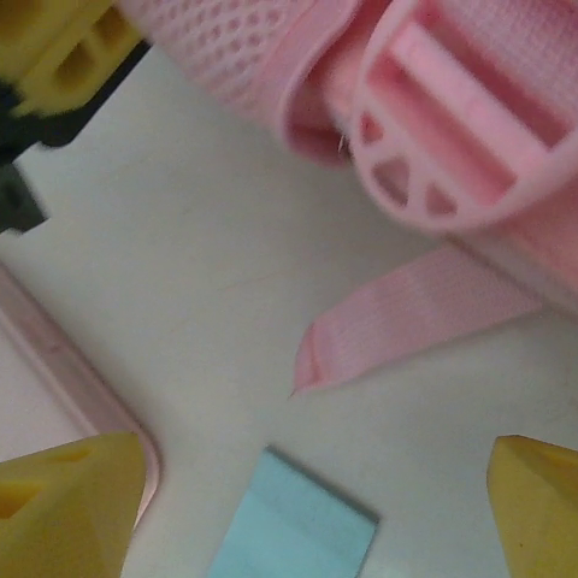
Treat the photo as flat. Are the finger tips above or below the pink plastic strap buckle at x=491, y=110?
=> below
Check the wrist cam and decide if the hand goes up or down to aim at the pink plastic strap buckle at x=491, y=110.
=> up
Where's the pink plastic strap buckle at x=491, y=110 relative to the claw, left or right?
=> right
